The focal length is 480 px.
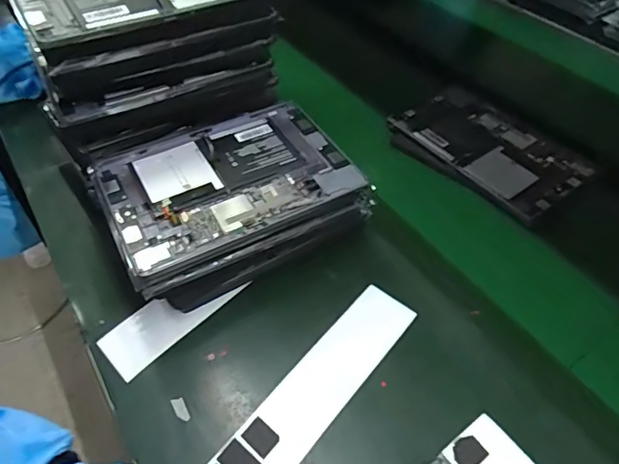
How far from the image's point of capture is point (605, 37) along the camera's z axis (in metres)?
0.981

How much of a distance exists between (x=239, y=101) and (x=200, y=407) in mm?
350

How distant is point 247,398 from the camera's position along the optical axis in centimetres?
45.9

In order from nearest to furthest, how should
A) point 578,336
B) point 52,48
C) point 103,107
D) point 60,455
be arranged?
point 60,455, point 52,48, point 103,107, point 578,336

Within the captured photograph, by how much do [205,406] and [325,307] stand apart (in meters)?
0.158

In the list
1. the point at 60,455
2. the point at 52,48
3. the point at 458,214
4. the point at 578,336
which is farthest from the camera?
the point at 458,214

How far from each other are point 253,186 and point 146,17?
20.0cm

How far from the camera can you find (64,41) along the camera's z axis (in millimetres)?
415

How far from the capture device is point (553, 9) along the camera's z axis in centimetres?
102.3

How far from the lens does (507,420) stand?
0.462 meters

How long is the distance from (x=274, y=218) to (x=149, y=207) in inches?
4.99

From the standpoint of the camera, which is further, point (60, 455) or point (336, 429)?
point (336, 429)

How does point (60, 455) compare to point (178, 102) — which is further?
point (178, 102)

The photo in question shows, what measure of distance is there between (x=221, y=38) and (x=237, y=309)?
0.298m

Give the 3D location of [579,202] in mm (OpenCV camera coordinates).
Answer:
(344, -40, 643)

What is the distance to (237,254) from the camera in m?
0.472

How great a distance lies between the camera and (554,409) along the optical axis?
471mm

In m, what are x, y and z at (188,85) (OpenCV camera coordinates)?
(-0.140, -0.168, 0.530)

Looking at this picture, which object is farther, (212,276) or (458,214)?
(458,214)

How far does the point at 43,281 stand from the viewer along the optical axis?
1325mm

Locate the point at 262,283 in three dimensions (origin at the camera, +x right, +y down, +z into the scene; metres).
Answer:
(-0.054, 0.058, 0.539)

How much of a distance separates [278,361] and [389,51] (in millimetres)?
841

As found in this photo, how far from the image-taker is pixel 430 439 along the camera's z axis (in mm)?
448
